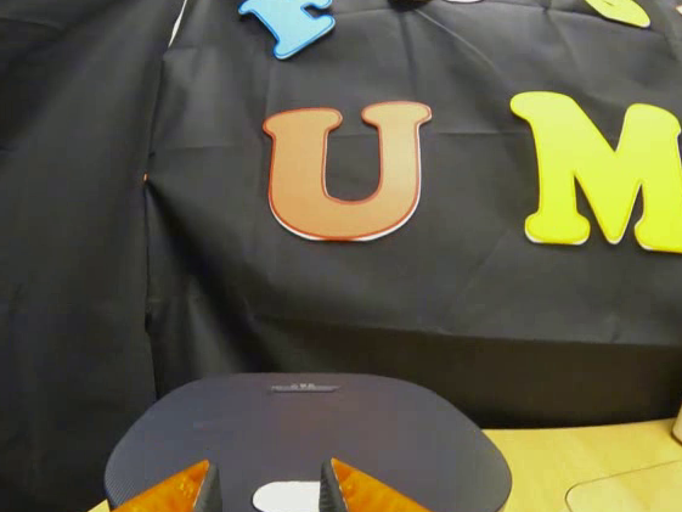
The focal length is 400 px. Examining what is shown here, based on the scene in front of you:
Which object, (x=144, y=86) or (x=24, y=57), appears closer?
(x=24, y=57)

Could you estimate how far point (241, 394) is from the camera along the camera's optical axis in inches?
9.49

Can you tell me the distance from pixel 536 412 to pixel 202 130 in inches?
35.15

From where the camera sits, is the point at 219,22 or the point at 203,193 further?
the point at 219,22

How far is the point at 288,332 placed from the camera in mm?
658

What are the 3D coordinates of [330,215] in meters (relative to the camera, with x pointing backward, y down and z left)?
(-0.665, -0.079, 0.017)

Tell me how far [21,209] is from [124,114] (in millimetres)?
335

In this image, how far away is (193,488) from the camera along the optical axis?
0.340ft

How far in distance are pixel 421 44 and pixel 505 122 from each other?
0.25 meters

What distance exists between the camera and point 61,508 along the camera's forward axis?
0.48 metres

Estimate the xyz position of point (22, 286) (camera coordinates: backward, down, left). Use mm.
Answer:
(-526, 41, 573)

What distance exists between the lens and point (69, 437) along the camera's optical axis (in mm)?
542

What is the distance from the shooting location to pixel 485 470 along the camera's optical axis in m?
0.15

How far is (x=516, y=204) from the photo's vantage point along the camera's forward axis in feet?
1.89

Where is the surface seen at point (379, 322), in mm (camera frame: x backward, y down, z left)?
(-611, 120, -64)

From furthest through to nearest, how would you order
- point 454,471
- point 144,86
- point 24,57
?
point 144,86
point 24,57
point 454,471

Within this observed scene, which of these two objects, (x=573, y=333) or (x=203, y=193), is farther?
(x=203, y=193)

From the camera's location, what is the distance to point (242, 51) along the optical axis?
792 mm

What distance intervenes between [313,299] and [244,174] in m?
0.31

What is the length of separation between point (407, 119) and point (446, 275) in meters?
0.32

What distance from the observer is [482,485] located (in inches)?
5.29

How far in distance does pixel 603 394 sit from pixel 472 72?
0.67 metres

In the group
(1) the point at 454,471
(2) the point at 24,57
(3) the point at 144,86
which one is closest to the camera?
(1) the point at 454,471
